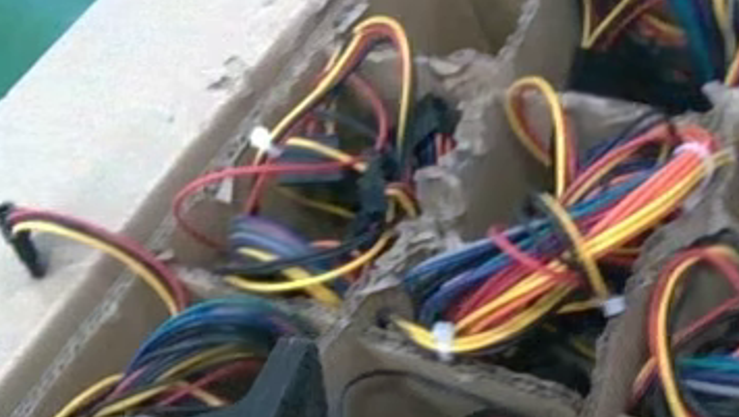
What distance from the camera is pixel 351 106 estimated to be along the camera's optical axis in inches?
13.18

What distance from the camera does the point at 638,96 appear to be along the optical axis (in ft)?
1.108

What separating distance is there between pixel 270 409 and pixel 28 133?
0.908ft

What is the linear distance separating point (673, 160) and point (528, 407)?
73mm

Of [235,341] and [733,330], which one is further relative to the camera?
[235,341]

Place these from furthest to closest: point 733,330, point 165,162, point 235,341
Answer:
point 165,162
point 235,341
point 733,330

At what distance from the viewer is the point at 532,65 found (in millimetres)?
314

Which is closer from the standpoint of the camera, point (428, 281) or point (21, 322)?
point (428, 281)

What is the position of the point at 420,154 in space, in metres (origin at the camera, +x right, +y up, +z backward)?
(0.018, 0.018, -0.317)

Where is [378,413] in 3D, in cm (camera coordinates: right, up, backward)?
(0.3, -6.0, -26.2)

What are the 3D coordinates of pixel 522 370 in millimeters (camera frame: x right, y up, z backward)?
(42, -44, -243)

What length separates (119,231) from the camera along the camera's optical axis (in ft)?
1.020

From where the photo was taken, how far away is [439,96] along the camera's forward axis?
0.326 metres

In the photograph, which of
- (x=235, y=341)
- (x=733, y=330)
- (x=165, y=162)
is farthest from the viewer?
(x=165, y=162)

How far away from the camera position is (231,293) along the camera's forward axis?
0.965 feet

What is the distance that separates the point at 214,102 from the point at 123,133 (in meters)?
0.038

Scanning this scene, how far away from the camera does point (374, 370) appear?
0.259 meters

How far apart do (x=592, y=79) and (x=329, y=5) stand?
0.334 feet

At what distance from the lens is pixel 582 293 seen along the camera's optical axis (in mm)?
229

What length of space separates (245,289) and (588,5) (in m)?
0.162

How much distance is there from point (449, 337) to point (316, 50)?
15.5 cm

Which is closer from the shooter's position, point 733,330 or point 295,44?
point 733,330

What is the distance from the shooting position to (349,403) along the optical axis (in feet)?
0.844
